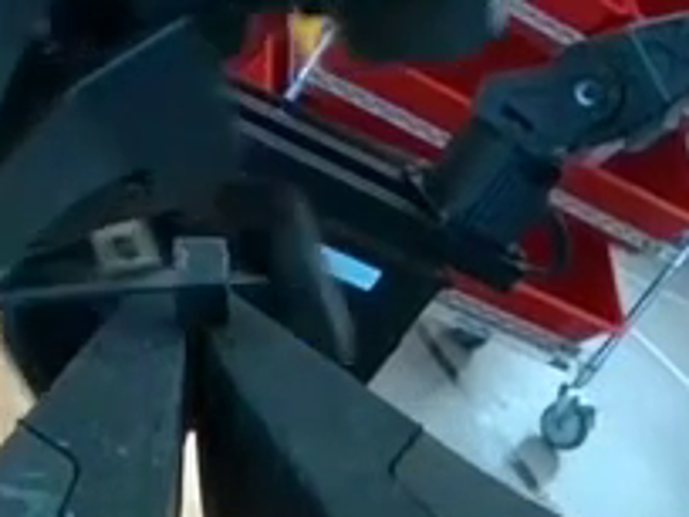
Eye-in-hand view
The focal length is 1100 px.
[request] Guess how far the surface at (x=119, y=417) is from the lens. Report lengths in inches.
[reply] That's 3.0 inches.
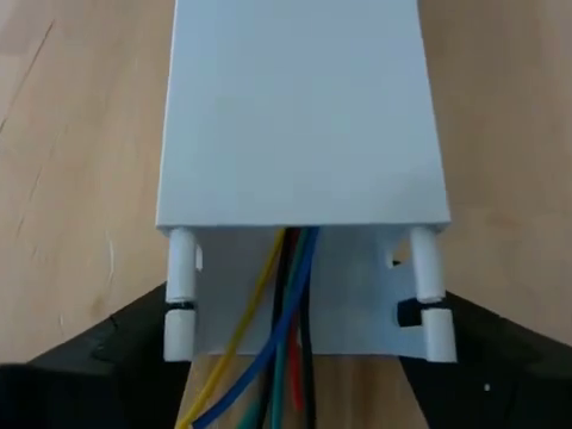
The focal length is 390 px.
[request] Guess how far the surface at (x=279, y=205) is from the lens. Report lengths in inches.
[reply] That's 3.1 inches.
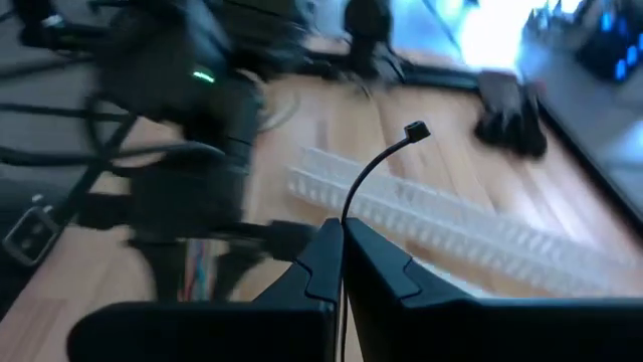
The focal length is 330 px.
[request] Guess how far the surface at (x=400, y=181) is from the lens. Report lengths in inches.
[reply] That's 16.2 inches.
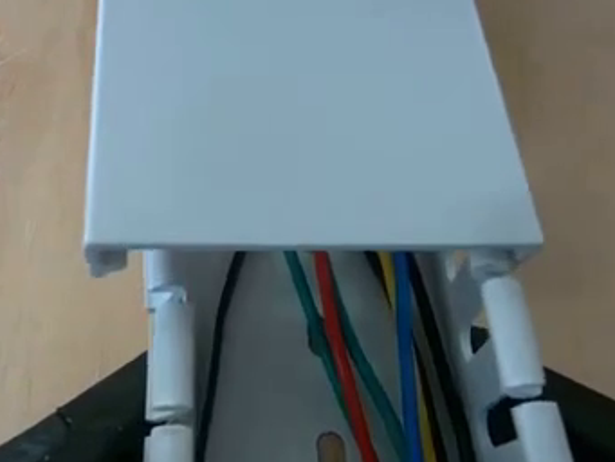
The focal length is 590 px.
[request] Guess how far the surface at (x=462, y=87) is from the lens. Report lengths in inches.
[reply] That's 3.4 inches.
